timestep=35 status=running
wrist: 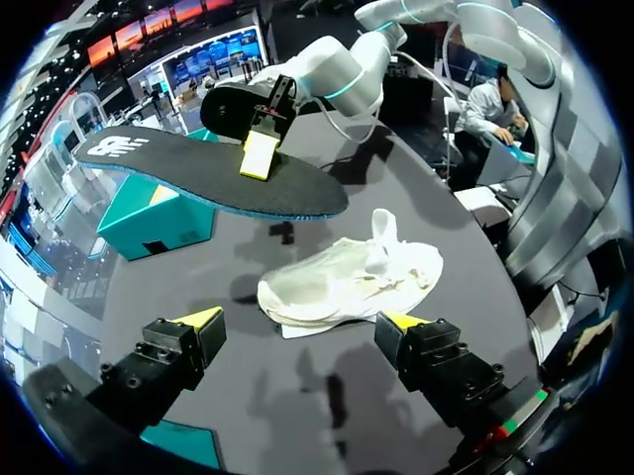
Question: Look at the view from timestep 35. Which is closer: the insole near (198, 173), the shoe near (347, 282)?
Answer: The insole sits closer.

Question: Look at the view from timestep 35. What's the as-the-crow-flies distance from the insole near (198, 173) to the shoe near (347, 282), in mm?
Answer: That's roughly 186 mm.

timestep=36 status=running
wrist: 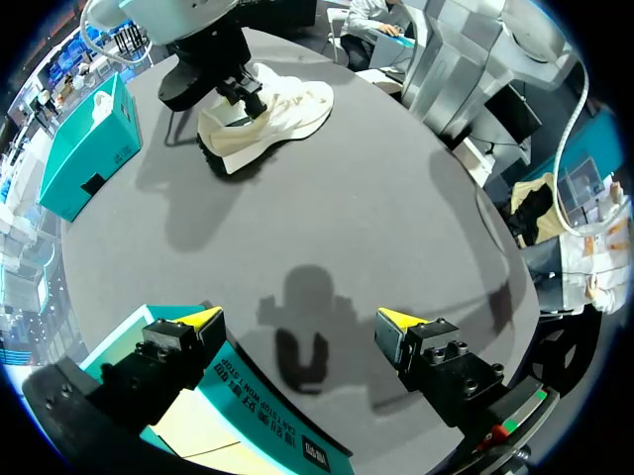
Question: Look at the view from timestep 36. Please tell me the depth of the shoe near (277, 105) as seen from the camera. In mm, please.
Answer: Around 287 mm.

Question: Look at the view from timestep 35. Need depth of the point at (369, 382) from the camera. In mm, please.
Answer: Its depth is about 239 mm.

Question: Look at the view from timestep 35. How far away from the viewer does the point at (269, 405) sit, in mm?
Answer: Around 230 mm.

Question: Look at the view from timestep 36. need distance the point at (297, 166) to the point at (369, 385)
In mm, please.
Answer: roughly 384 mm

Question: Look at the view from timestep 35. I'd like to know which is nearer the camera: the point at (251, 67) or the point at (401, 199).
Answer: Should be the point at (401, 199).

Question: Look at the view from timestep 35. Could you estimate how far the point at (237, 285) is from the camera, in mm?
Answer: It's roughly 362 mm from the lens.

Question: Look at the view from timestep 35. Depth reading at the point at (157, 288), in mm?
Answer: I'd estimate 370 mm.

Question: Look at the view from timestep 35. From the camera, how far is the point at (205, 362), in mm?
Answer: Around 77 mm.

